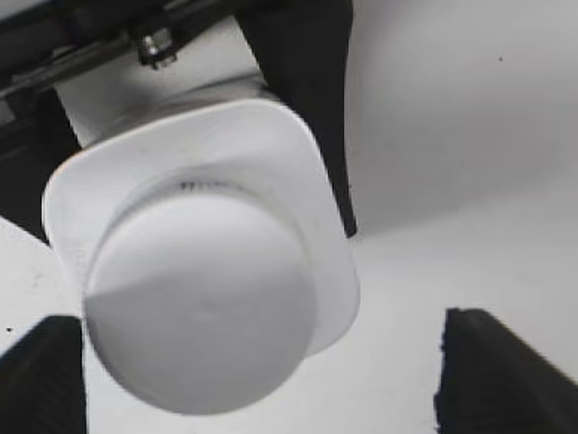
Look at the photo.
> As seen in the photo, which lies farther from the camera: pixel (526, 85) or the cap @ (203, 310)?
pixel (526, 85)
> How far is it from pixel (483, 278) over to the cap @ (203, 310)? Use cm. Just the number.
15
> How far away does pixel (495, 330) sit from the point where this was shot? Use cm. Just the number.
11
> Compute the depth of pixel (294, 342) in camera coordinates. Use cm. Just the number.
12
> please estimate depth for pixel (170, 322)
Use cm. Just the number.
12
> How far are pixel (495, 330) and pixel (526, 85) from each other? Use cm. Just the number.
14
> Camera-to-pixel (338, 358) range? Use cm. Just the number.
25
